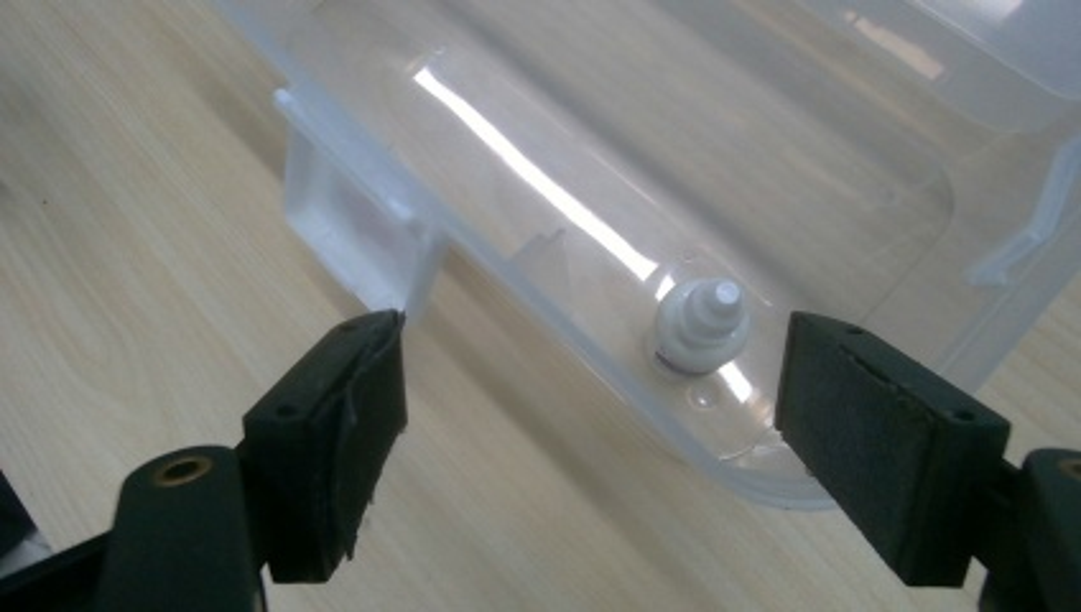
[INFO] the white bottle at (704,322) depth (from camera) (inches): 6
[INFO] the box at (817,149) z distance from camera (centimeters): 25
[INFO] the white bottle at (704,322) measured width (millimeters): 31
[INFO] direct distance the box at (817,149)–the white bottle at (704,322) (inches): 5
